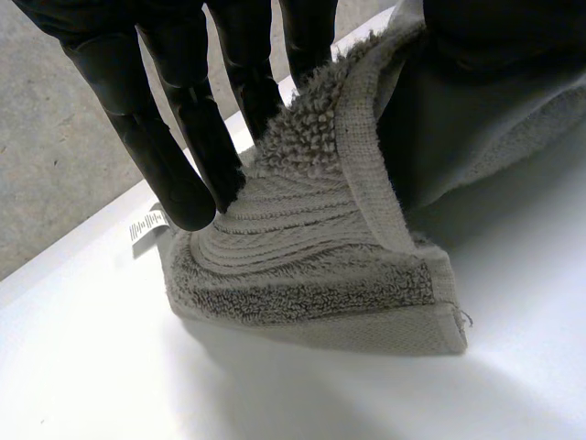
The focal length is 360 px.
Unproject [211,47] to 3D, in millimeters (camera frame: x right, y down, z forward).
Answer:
(-161, -341, 692)

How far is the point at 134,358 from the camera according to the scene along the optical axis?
8.86 inches

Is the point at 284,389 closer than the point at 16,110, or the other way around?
the point at 284,389

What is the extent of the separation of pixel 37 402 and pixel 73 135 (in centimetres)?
47.2

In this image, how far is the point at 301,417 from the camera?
0.147 metres

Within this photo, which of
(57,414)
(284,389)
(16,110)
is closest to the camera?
(284,389)

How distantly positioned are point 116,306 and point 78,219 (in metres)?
0.382

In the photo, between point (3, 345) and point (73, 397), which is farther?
point (3, 345)

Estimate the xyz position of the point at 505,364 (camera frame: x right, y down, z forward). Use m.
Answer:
(0.079, 0.053, 0.133)

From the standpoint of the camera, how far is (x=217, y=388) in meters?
0.176

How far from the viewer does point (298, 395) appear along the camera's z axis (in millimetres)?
156

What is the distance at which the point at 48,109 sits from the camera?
1.813ft

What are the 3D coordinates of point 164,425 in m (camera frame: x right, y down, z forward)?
(-0.063, 0.098, 0.172)

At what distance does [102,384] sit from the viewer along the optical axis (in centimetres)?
21.9

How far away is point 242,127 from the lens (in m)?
0.635

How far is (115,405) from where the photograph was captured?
0.651ft

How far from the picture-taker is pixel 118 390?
20.8cm

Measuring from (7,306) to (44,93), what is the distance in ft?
1.076

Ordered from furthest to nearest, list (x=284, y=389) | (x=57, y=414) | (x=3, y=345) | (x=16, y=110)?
(x=16, y=110)
(x=3, y=345)
(x=57, y=414)
(x=284, y=389)

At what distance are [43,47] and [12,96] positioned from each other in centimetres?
8.9

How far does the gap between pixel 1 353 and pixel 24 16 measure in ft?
1.586

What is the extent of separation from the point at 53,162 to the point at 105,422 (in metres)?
0.510

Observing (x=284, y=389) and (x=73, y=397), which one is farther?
(x=73, y=397)
